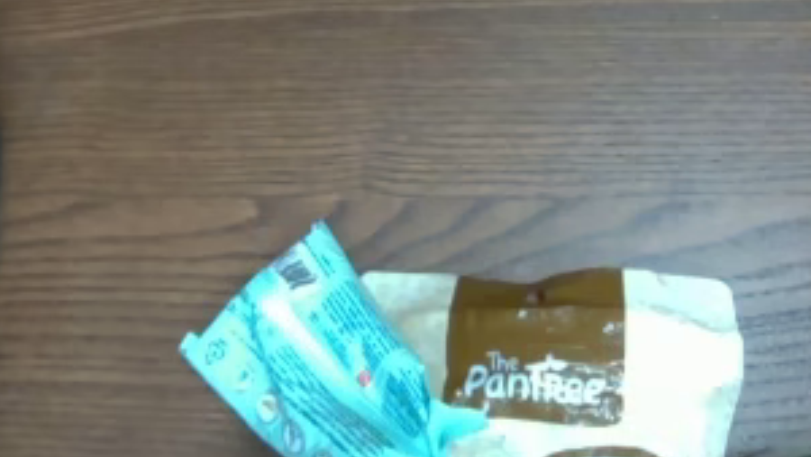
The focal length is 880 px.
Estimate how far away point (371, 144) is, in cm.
39.0
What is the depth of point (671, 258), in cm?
36.8
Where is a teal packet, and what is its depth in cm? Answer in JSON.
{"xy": [301, 358], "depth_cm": 33.5}
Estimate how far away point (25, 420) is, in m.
0.380
